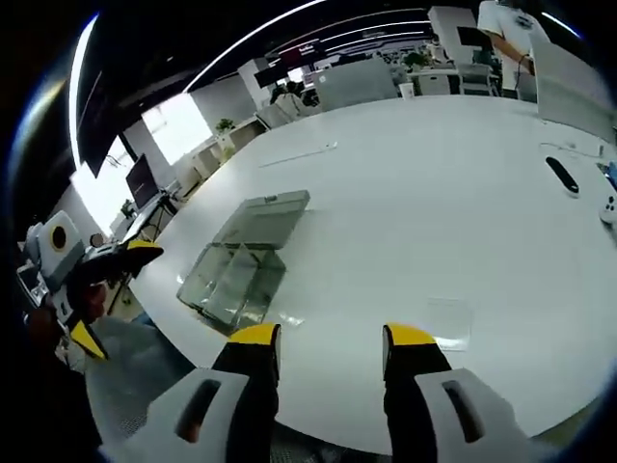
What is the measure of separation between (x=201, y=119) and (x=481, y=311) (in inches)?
236.49

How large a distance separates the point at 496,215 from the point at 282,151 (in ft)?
2.251

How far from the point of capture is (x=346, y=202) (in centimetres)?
33.7

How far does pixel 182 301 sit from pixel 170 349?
0.383ft

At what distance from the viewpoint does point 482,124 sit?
0.389 m

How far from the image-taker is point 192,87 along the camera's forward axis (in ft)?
11.422

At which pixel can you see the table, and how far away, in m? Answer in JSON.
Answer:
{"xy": [415, 193], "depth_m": 0.292}

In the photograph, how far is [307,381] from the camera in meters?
0.162

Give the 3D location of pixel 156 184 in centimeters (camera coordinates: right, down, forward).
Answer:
(-79.7, -24.0, 69.5)

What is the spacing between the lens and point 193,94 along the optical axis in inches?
141.20

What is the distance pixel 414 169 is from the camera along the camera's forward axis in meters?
0.339

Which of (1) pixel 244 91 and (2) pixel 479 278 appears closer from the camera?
(2) pixel 479 278

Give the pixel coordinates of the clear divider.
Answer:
(446, 321)

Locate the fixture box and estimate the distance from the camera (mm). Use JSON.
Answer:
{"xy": [239, 260], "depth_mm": 254}

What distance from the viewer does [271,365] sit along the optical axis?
0.065 meters

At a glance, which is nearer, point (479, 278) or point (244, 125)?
point (479, 278)

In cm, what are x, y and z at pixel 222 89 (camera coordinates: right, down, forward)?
(-303.2, -431.4, 427.0)

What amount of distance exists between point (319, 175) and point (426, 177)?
23.3 centimetres

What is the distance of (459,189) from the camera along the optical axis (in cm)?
26.3
